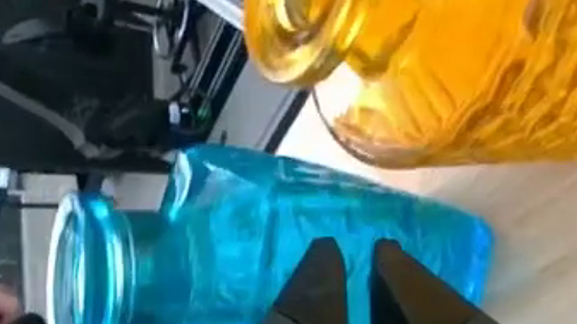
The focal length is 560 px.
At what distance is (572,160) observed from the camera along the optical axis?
16.0 cm

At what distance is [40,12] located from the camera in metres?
2.620

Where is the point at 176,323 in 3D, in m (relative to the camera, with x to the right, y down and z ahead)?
(-0.026, 0.038, 0.133)

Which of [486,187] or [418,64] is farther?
[486,187]

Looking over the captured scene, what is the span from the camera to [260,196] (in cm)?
13.9

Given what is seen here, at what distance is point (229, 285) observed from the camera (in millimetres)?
135

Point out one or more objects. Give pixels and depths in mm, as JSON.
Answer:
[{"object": "teal vase", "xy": [268, 270], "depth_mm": 136}]

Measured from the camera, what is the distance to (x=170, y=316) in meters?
0.132

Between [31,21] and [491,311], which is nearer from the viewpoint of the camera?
[491,311]

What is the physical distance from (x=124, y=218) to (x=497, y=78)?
0.300ft

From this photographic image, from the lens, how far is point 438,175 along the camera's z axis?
0.208 metres

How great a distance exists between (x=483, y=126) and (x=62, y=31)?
2765 mm

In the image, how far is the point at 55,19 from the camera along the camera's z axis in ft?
8.622

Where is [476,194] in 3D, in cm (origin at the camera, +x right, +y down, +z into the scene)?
(6.6, 1.1, 19.1)

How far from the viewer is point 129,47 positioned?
2.822 metres

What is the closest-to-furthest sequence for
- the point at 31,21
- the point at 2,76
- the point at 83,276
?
the point at 83,276 < the point at 2,76 < the point at 31,21
